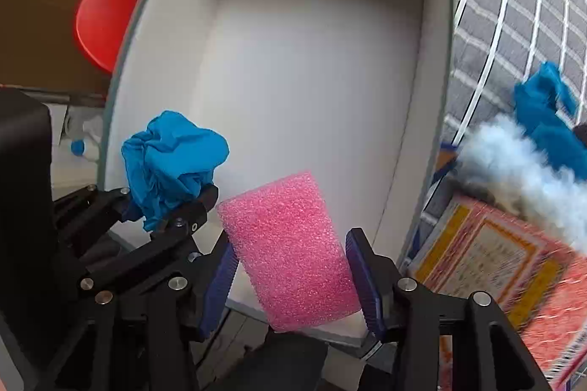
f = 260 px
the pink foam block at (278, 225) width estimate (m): 0.042
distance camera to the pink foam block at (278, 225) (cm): 10.7
